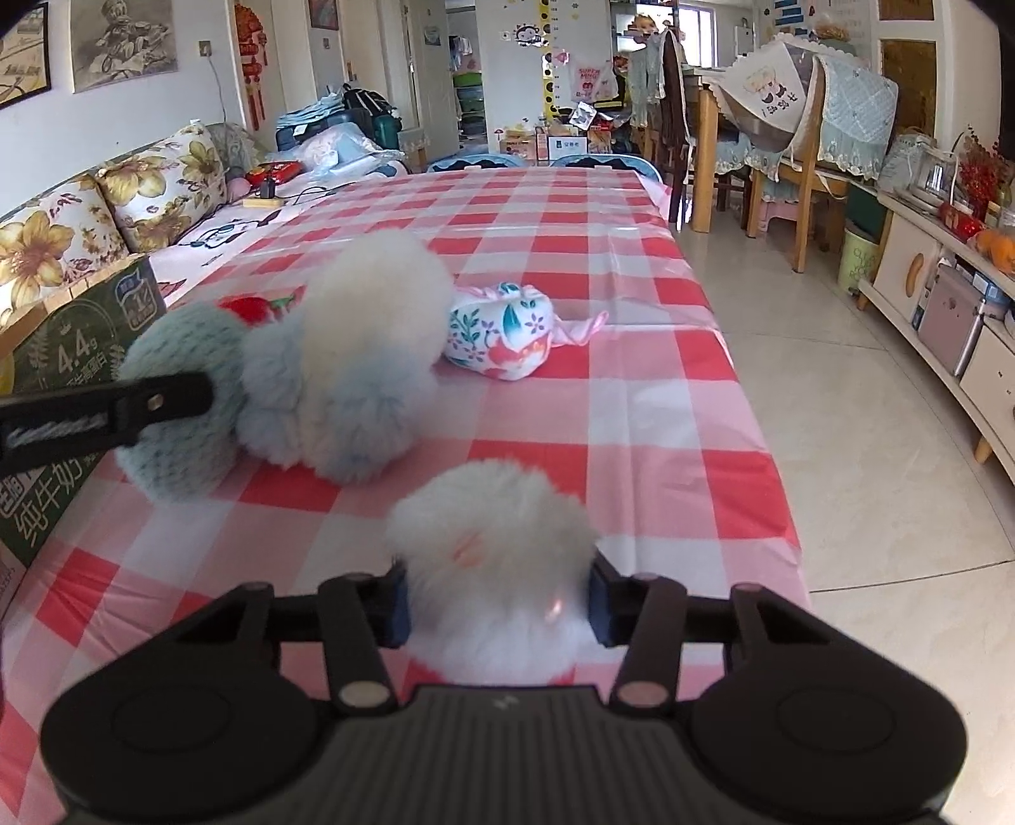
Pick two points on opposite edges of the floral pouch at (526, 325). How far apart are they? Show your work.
Physical span ≈ 4.8 cm
Opposite edges: (516, 379), (534, 288)
Span in the image = √((534 − 516)² + (379 − 288)²) = 93 px
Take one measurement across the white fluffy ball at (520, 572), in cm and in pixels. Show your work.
Physical span ≈ 4.0 cm
Opposite edges: (408, 572), (588, 572)
Span in the image = 588 − 408 = 180 px
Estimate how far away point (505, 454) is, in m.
0.202
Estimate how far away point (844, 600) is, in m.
0.527
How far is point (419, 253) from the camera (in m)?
0.196
